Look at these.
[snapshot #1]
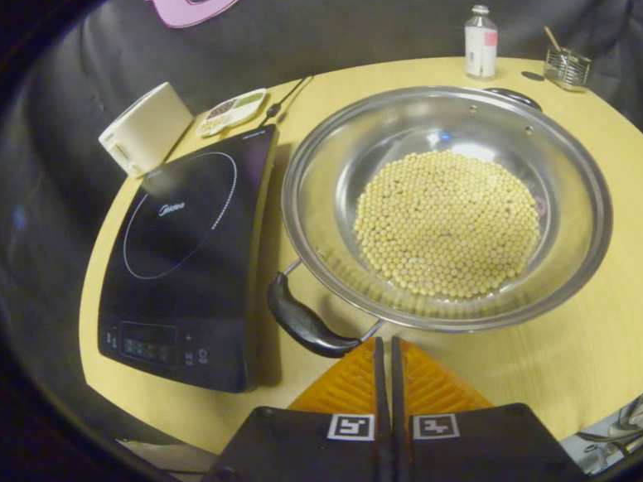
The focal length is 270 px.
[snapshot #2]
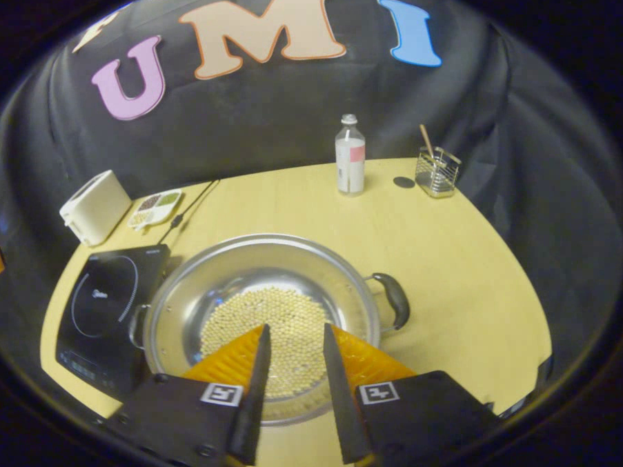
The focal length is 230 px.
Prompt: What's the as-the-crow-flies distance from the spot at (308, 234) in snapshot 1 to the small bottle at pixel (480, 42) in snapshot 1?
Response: 47.8 cm

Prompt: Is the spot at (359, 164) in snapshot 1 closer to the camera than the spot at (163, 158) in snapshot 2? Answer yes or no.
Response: Yes

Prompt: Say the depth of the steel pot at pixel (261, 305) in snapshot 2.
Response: 29.0 cm

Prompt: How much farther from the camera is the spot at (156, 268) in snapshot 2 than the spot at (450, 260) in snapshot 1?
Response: 8.8 cm

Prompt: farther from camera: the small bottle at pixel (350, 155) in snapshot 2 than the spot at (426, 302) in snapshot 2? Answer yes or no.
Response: Yes

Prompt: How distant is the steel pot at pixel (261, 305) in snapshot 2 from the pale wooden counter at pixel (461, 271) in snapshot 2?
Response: 32.5 cm

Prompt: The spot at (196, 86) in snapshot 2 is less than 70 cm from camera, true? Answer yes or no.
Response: Yes

